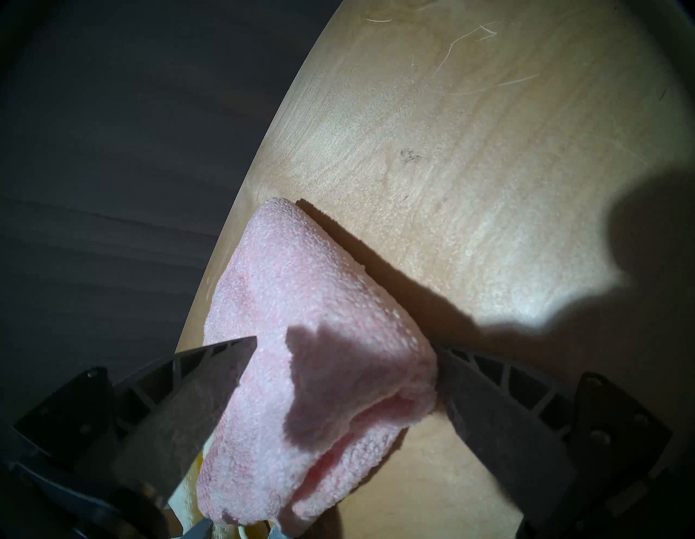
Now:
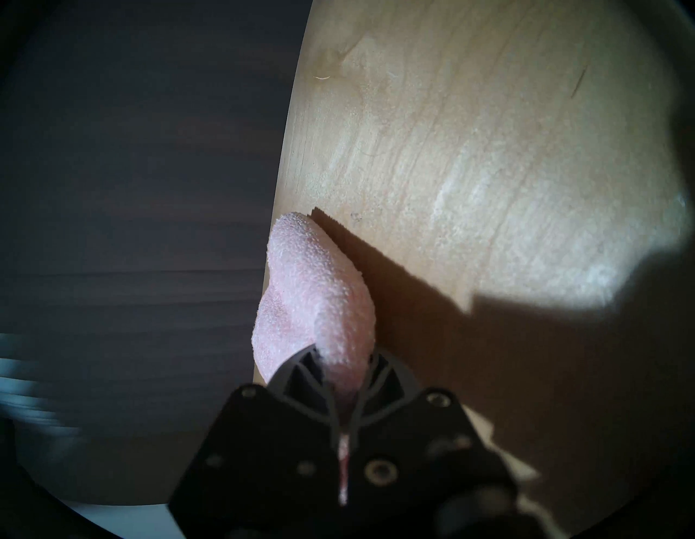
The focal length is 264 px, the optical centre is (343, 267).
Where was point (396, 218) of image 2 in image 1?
[475, 158]
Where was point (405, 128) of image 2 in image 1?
[500, 77]
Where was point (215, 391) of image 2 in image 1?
[119, 360]
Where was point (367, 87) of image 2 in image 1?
[449, 35]
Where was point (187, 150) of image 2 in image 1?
[153, 82]
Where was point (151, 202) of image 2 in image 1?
[97, 130]
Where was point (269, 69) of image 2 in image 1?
[267, 23]
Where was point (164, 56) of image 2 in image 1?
out of view
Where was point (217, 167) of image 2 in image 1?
[179, 108]
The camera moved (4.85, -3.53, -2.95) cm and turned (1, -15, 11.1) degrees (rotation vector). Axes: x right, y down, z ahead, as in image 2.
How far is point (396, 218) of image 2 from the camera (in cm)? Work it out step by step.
In image 1: (475, 158)
Lens distortion: too large to triangulate
Depth by eye ≈ 12.1 cm
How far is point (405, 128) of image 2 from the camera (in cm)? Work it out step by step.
In image 1: (500, 77)
Lens distortion: too large to triangulate
Depth by eye ≈ 11.2 cm
